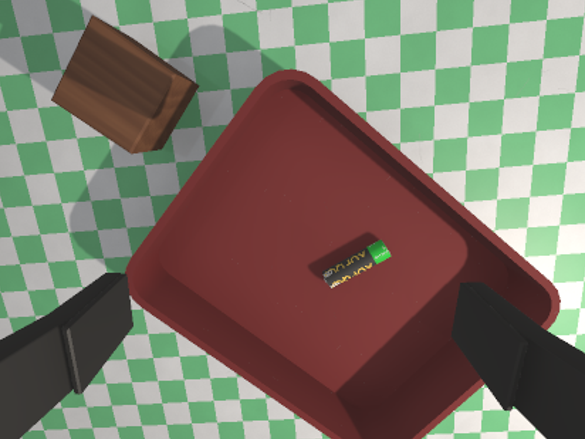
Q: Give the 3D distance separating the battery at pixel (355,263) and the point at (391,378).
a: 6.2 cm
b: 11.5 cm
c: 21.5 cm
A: b
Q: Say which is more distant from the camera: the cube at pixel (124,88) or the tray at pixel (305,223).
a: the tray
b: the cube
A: a
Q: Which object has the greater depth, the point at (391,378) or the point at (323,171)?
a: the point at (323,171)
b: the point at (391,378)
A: b
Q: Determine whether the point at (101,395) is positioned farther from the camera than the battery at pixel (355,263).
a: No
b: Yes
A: b
